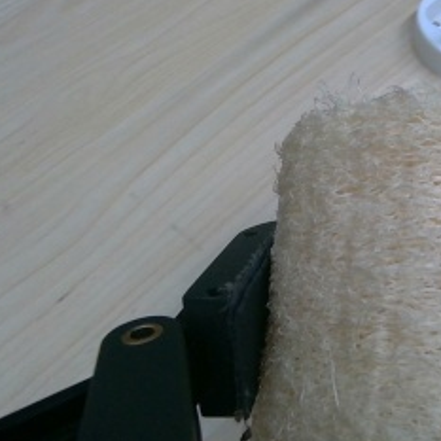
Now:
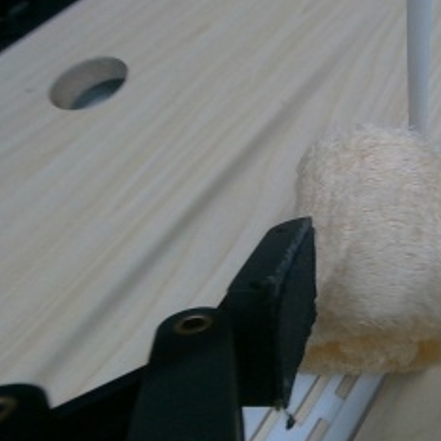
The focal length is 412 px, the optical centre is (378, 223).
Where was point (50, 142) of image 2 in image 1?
out of view
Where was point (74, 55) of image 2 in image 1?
out of view
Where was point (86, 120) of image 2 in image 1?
out of view
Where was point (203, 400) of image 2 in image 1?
on the gripper
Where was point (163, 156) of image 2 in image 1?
out of view
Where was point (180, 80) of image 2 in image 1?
out of view
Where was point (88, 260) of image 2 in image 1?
out of view
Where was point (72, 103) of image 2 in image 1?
out of view
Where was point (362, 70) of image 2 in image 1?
out of view
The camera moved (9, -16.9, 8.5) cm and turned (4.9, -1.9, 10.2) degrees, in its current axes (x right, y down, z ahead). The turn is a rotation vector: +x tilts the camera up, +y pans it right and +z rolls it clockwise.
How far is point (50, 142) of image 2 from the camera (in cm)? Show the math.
Same point in image 1: out of view, so can't triangulate
Depth ~ 23.8 cm
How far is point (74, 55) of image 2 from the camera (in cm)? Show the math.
Same point in image 1: out of view, so can't triangulate
Depth ~ 27.7 cm
